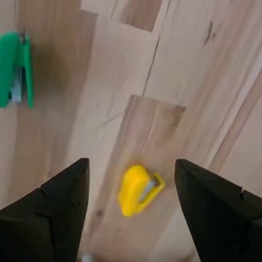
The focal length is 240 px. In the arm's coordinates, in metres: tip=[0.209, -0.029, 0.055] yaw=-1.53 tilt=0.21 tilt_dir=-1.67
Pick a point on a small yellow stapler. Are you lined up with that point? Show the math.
Small yellow stapler: at (137, 190)
Spot straight below the gripper: (109, 129)
Gap right in the image ≈ 0.019 m
Gap up in the image ≈ -0.047 m
Image right, in the arm's axes = (cos(yaw), sin(yaw)) = (cos(-1.53), sin(-1.53)) = (0.041, -0.999)
Image up, in the arm's axes = (-sin(yaw), cos(yaw)) = (0.999, 0.041)
Move = gap right × image right + gap up × image up = 0.019 × (0.041, -0.999) + (-0.047) × (0.999, 0.041) = (-0.046, -0.021) m
New position = tip + move = (0.209, -0.029) + (-0.046, -0.021) = (0.163, -0.050) m
Length of the move = √((-0.046)² + (-0.021)²) = 0.051 m
Lined up (within 0.02 m)? 0.051 ≥ 0.02, so no
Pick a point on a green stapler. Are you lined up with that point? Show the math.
Green stapler: at (10, 70)
Spot straight below the gripper: (109, 129)
Gap right in the image ≈ -0.055 m
Gap up in the image ≈ 0.044 m
Image right, in the arm's axes = (cos(yaw), sin(yaw)) = (cos(-1.53), sin(-1.53)) = (0.041, -0.999)
Image up, in the arm's axes = (-sin(yaw), cos(yaw)) = (0.999, 0.041)
Move = gap right × image right + gap up × image up = -0.055 × (0.041, -0.999) + 0.044 × (0.999, 0.041) = (0.042, 0.057) m
New position = tip + move = (0.209, -0.029) + (0.042, 0.057) = (0.251, 0.028) m
Length of the move = √(0.042² + 0.057²) = 0.071 m
Lined up (within 0.02 m)? 0.071 ≥ 0.02, so no
